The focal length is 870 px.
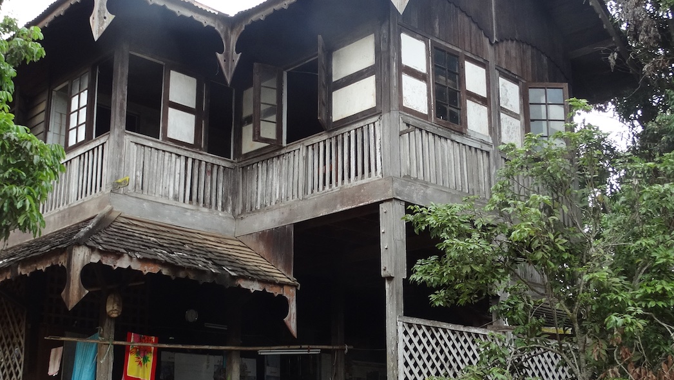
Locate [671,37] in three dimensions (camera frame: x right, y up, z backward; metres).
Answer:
(5.13, 2.35, -14.08)

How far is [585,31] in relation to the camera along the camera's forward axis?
1476 cm

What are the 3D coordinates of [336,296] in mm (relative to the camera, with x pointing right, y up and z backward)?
(-15, -1686, -13759)

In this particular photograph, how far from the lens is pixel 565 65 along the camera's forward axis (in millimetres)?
14857

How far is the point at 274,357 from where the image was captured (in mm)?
14216

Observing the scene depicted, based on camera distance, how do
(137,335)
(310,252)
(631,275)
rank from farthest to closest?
1. (310,252)
2. (137,335)
3. (631,275)

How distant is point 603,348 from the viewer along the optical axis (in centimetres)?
792

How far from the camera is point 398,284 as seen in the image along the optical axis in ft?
33.2

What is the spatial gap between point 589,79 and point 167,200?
8.06 metres

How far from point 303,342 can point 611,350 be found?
6933mm

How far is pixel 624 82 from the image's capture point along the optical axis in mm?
15280

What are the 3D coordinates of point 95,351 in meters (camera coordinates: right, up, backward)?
(-3.13, -2.09, -10.96)

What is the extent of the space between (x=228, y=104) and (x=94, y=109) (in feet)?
6.65

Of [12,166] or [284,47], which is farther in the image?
[284,47]

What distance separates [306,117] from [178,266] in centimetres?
513

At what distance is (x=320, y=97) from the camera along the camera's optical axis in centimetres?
1153

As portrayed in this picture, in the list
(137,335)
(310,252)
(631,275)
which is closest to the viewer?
(631,275)

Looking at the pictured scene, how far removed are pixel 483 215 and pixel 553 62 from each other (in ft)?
20.1

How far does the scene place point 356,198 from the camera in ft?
35.0

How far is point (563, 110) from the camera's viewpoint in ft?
44.6

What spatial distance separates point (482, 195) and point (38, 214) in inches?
232

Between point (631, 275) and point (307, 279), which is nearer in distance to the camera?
point (631, 275)
